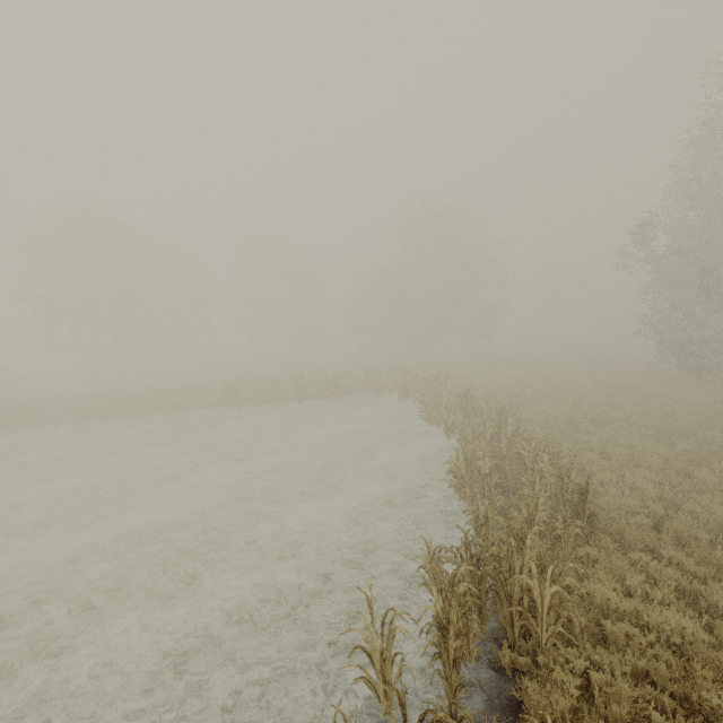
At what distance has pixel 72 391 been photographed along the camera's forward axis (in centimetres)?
3181

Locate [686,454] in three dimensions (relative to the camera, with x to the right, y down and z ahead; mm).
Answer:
(10802, 3100, 12023)

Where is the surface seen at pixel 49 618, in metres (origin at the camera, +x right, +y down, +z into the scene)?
(-6.72, 5.53, 7.77)

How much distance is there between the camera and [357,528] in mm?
10438

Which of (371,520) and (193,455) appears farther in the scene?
(193,455)

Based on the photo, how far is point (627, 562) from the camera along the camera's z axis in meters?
7.01

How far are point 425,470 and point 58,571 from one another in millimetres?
11225

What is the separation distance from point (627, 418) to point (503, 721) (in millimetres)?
16879

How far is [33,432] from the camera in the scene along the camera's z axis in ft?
68.0

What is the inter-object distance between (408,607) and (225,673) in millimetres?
3490

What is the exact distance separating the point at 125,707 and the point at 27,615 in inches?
160

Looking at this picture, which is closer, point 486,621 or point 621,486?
point 486,621

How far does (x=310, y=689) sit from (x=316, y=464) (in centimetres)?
956

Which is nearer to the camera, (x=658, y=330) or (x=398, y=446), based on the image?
(x=398, y=446)

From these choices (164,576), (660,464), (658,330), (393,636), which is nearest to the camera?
(393,636)

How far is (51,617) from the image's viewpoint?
25.6ft

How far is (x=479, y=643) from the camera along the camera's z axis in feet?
20.6

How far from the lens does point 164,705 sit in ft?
19.0

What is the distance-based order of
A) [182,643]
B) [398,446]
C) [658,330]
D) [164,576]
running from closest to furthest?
[182,643], [164,576], [398,446], [658,330]
